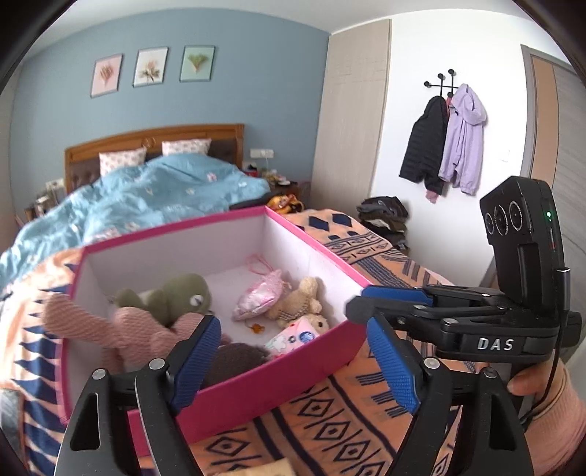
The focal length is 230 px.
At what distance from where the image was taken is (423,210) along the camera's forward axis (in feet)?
4.635

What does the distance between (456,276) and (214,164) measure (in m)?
1.940

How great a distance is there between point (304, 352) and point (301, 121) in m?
2.460

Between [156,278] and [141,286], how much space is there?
29mm

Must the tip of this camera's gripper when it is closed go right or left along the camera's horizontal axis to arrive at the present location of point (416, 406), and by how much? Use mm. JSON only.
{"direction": "right", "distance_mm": 40}

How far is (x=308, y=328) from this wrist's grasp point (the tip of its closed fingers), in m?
0.114

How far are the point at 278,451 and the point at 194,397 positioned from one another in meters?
0.155

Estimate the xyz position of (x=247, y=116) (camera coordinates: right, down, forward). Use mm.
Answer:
(-449, -1359, 1828)

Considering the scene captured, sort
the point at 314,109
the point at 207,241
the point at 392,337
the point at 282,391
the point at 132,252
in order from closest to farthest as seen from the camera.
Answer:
the point at 392,337 < the point at 282,391 < the point at 132,252 < the point at 207,241 < the point at 314,109

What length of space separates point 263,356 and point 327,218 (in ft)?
1.637

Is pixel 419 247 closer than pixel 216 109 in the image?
Yes

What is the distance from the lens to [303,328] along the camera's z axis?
0.769ft

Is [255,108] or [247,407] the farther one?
[255,108]

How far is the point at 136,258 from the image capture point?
0.260 m

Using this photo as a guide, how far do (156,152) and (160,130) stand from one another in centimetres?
20.3

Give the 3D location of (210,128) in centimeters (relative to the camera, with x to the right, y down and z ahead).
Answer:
(-76.4, -117.4, 169.6)

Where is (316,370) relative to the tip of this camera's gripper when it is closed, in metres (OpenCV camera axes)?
(0.020, 0.069, 0.060)

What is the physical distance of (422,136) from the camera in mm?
1200

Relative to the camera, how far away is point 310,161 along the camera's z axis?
2.388 meters

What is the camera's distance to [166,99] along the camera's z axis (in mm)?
1382

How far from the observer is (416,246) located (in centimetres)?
153.1

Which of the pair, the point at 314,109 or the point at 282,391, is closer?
the point at 282,391

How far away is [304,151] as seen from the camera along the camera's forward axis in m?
2.297

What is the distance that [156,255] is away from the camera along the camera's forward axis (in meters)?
0.279

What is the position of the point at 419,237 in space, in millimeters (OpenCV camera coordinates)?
(933, -156, 1492)

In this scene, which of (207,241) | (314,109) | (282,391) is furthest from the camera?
(314,109)

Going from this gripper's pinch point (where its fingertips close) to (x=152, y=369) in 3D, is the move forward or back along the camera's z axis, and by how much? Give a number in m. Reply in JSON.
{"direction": "back", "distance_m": 0.066}
